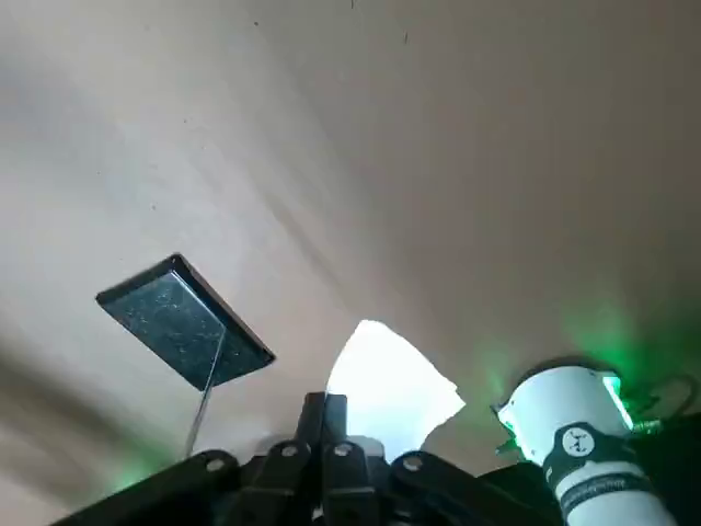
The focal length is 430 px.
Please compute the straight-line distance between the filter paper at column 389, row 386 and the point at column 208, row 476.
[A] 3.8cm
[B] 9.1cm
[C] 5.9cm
B
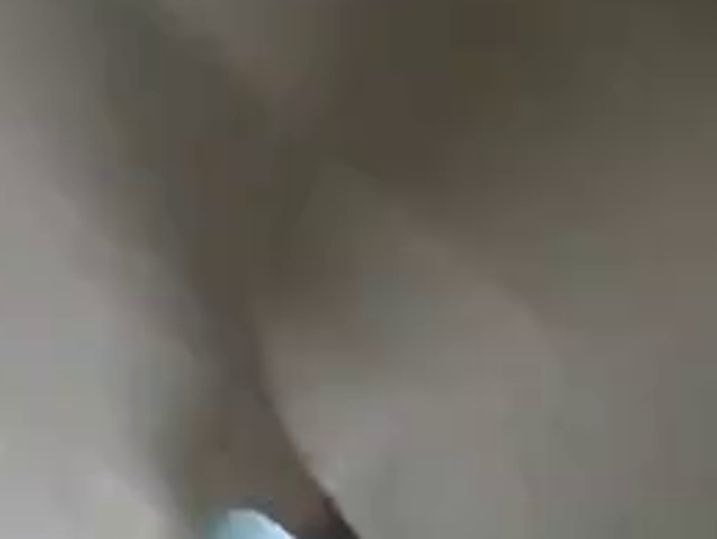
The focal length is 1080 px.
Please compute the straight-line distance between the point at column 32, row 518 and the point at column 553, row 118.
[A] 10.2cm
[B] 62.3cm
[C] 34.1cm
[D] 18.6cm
A
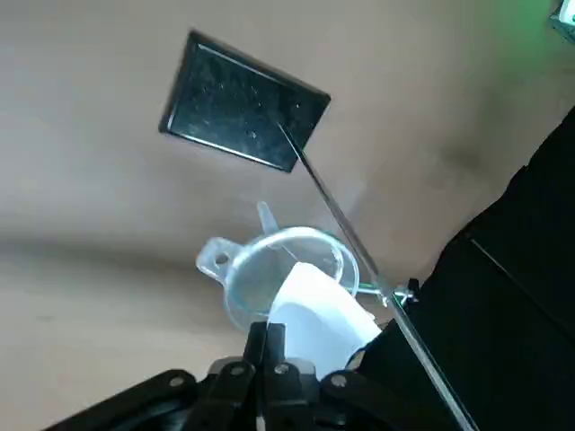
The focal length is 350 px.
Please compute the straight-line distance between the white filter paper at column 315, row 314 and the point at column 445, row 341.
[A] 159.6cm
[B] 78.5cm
B
